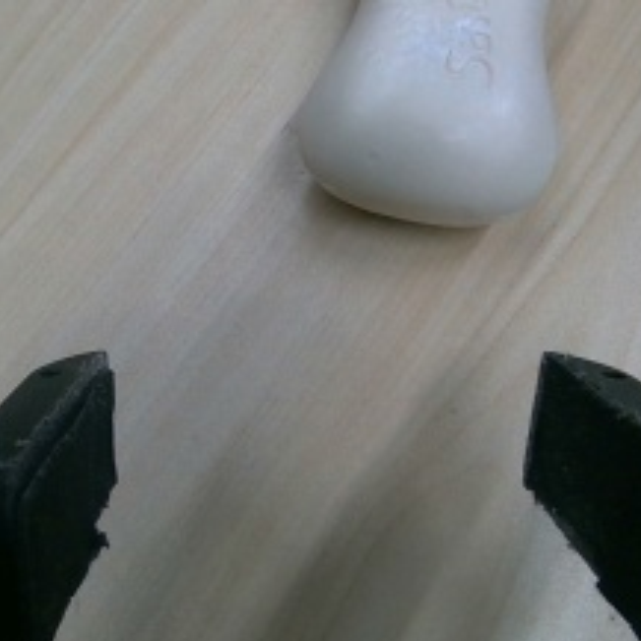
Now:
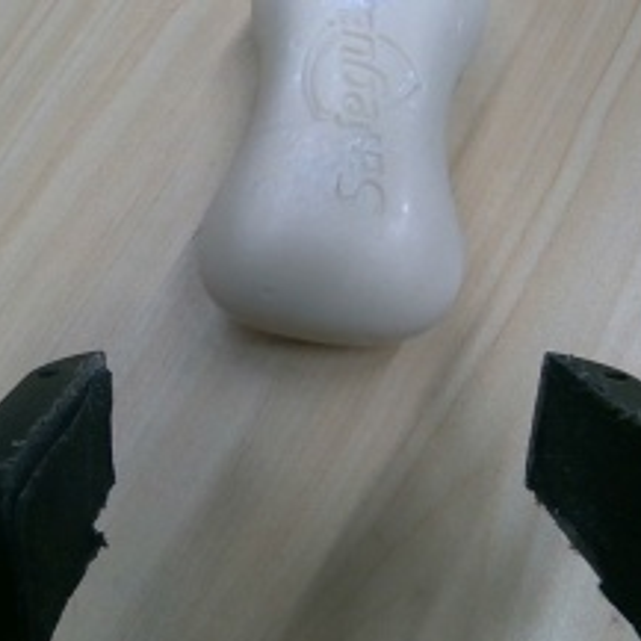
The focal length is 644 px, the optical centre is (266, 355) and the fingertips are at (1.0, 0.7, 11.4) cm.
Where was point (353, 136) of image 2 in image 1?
[463, 16]
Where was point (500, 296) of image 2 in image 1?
[579, 201]
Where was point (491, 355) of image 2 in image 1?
[568, 254]
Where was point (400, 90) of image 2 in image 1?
out of view
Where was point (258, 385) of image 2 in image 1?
[342, 265]
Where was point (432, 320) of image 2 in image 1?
[524, 201]
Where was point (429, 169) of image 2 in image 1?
[533, 55]
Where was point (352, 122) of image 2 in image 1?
[463, 5]
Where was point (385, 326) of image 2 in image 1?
[478, 204]
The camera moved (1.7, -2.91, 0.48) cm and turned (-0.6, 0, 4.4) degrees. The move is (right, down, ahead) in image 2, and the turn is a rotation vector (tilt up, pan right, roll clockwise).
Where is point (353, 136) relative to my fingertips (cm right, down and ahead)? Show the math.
In image 1: (463, 16)
Lens distortion: small
Corrected for the turn = (463, 16) rotated by (0.6, 0, -4.4) degrees = (437, -7)
Disparity in y = -7 - 136 = -143 px
Pixels from centre = -7 - 355 = -362 px
Depth = (focal length * move down - pixels from centre * move ahead) / disparity = (644 * (-2.91) - (-362) * 0.48) / (-143) = (-1874.04 - (-173.76)) / (-143) = -1700.28 / (-143) = 11.9 cm
Right of the camera = (x - centre x) * depth / focal length = (353 - 266) * 11.9 / 644 = 1.6 cm
Down from the camera = (y - centre y) * depth / focal length = (136 - 355) * 11.9 / 644 = -4.0 cm
From the fingertips = (right, down, depth) - fingertips = (1.6, -4.0, 11.9) - (1.0, 0.7, 11.4) = (0.6, -4.7, 0.5) cm
Between the fingers? no
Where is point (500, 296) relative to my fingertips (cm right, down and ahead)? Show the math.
In image 1: (579, 201)
Lens distortion: small
Corrected for the turn = (579, 201) rotated by (0.6, 0, -4.4) degrees = (567, 170)
Disparity in y = 170 - 296 = -126 px
Pixels from centre = 170 - 355 = -185 px
Depth = (focal length * move down - pixels from centre * move ahead) / disparity = (644 * (-2.91) - (-185) * 0.48) / (-126) = (-1874.04 - (-88.8)) / (-126) = -1785.24 / (-126) = 14.2 cm
Right of the camera = (x - centre x) * depth / focal length = (500 - 266) * 14.2 / 644 = 5.2 cm
Down from the camera = (y - centre y) * depth / focal length = (296 - 355) * 14.2 / 644 = -1.3 cm
From the fingertips = (right, down, depth) - fingertips = (5.2, -1.3, 14.2) - (1.0, 0.7, 11.4) = (4.2, -2.0, 2.8) cm
Between the fingers? no
